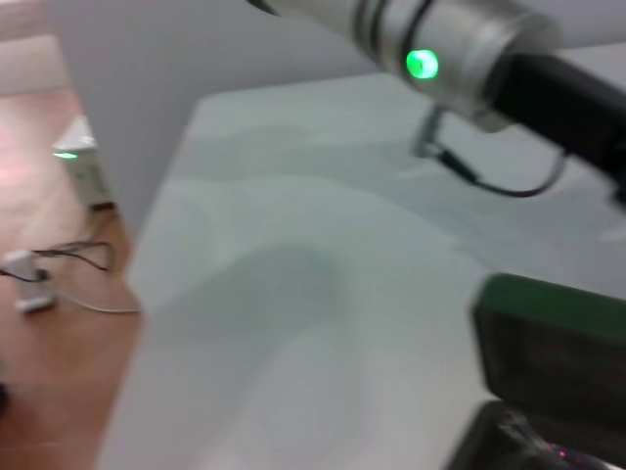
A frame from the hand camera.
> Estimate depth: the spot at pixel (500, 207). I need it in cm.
42.3cm or so.
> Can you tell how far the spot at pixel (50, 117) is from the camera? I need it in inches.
Somewhere near 122.9in.
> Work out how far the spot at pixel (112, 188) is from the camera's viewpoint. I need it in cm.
83.5cm from the camera.
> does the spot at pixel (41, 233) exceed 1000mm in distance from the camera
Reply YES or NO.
YES
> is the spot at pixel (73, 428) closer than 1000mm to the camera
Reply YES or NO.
NO
